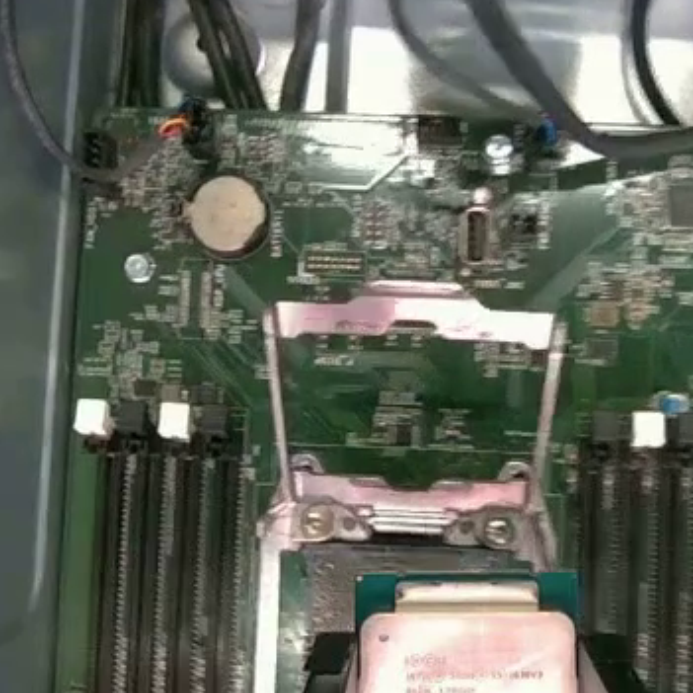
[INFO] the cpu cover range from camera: 20.6cm
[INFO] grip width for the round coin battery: 2.3cm
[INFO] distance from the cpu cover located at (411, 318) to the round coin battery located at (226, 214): 5.5cm
